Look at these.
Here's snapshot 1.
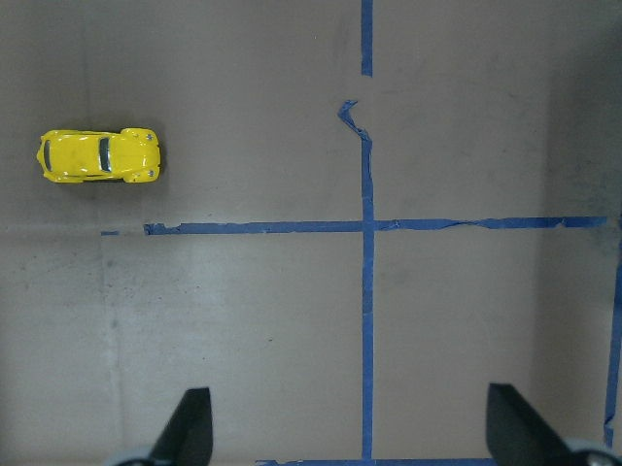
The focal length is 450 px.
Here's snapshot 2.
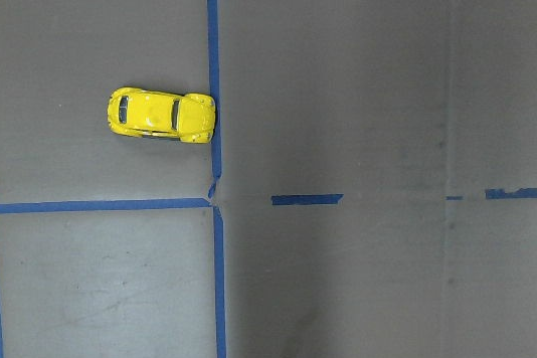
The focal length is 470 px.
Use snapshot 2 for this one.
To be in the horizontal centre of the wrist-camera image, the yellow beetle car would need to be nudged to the right.
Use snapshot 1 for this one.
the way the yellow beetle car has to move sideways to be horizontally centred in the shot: right.
